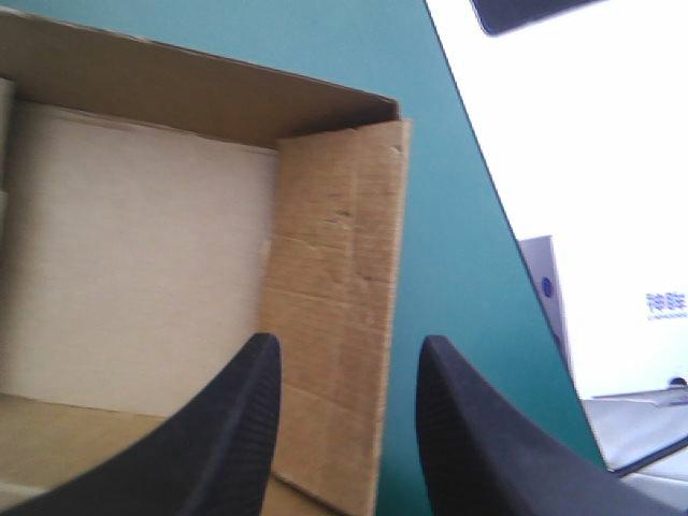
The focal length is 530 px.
Determine whether point 520,471 or point 152,235 is closer to the camera. point 520,471
how far away is point 509,373 from the camera in this shot
Use m. Leave out the unit. 0.342
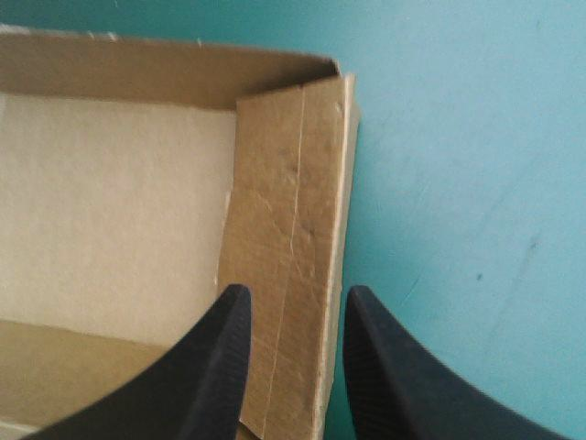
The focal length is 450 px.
Determine whether point 471,153 or point 117,421 is closer to the camera. point 117,421
how far away is point 389,268 from the camera in this shot
Use m. Leave out the unit. 0.297
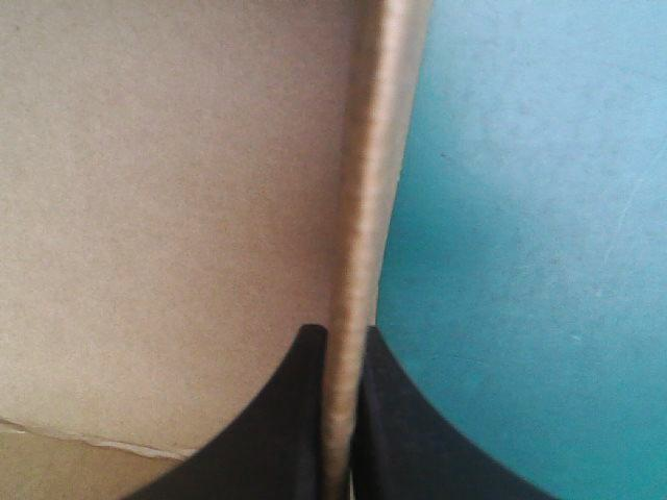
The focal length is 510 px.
Determine whether point 659,299 or point 153,331 is closer to the camera. point 659,299
how far away is point 129,263 from the camera in this shot
Use m. Leave out the unit. 0.185
